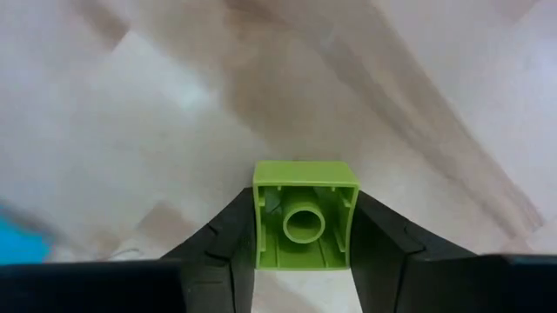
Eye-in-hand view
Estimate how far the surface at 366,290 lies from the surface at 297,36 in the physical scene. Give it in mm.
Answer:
About 84 mm
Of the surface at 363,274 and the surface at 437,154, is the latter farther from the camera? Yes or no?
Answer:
Yes
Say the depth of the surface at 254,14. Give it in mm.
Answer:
About 94 mm
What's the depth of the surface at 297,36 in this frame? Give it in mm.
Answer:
About 97 mm
